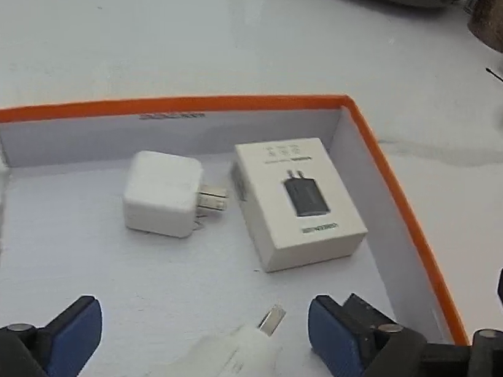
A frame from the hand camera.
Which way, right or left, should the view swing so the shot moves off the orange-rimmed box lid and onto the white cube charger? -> Left.
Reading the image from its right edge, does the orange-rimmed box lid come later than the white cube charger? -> No.
